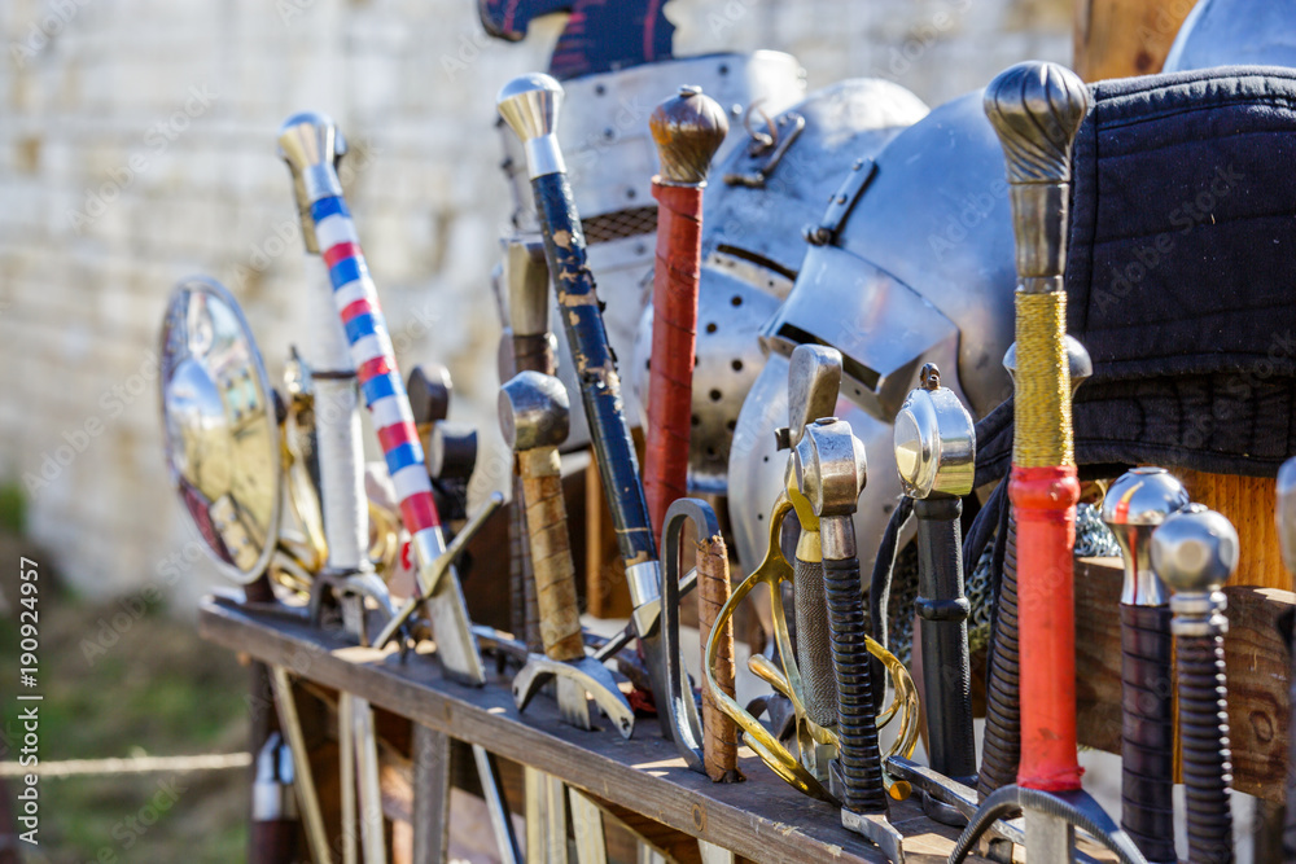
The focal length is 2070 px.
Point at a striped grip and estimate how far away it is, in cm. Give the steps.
Position in the image: (376, 362)
Edge pixels: (327, 196), (425, 530)
Size in the image = √((425 − 327)² + (530 − 196)²) = 348 px
Physical size ≈ 20.6 cm
Distance = focal length × physical size ÷ size in the image = 2070 × 20.6 ÷ 348 = 122.5 cm
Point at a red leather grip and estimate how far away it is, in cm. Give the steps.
Position in the image: (673, 345)
Edge pixels: (660, 534), (681, 187)
Size in the image = √((681 − 660)² + (534 − 187)²) = 348 px
Physical size ≈ 18.5 cm
Distance = focal length × physical size ÷ size in the image = 2070 × 18.5 ÷ 348 = 110.0 cm
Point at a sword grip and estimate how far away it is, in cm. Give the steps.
Position in the image: (594, 369)
Edge pixels: (547, 175), (636, 599)
Size in the image = √((636 − 547)² + (599 − 175)²) = 433 px
Physical size ≈ 23.2 cm
Distance = focal length × physical size ÷ size in the image = 2070 × 23.2 ÷ 433 = 110.9 cm
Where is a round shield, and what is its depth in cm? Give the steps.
Position in the image: (220, 428)
Edge pixels: (195, 277), (246, 583)
Size in the image = √((246 − 195)² + (583 − 277)²) = 310 px
Physical size ≈ 21.0 cm
Distance = focal length × physical size ÷ size in the image = 2070 × 21.0 ÷ 310 = 140.2 cm
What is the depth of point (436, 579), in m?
1.20
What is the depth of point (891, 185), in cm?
116.0
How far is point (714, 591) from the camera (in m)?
1.01
